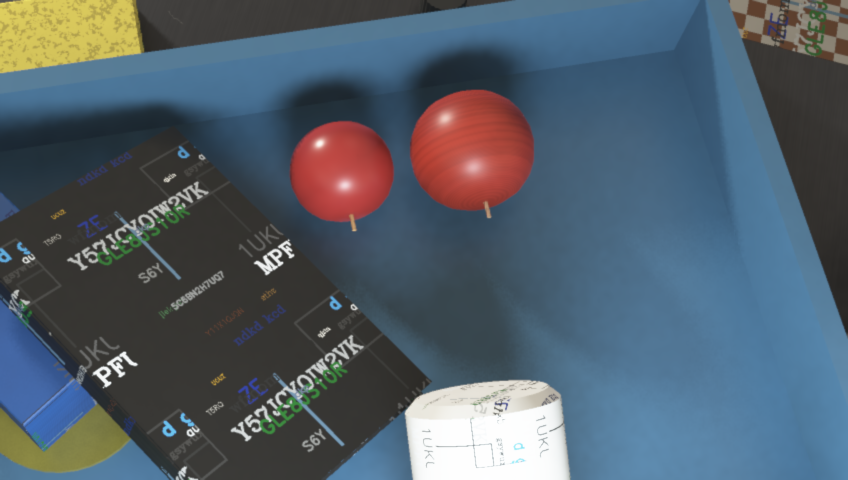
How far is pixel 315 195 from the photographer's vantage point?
0.780 metres

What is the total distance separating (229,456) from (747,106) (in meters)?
0.382

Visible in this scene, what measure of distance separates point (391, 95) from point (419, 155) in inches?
3.48

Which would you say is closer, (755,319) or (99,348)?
(99,348)

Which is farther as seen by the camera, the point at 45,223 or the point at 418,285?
the point at 418,285

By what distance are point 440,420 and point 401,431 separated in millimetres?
123

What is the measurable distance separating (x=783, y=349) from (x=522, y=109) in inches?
9.07

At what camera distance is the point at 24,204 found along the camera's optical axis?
2.658 ft

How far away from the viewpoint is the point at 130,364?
68.5 centimetres

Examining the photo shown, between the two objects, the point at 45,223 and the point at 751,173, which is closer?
the point at 45,223

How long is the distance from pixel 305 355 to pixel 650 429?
221 millimetres

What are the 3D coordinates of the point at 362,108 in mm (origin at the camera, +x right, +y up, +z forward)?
(-41, 87, 858)

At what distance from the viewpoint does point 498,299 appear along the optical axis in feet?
2.676

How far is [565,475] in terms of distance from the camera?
26.66 inches

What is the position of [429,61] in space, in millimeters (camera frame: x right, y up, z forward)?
(4, 115, 836)

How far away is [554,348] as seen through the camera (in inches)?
31.76

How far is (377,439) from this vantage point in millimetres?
775

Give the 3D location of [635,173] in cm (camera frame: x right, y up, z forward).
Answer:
(14.0, 4.4, 85.8)

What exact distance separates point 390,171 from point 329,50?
8.3 centimetres

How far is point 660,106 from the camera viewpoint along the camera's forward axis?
88.0cm

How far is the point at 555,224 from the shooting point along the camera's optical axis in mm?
839
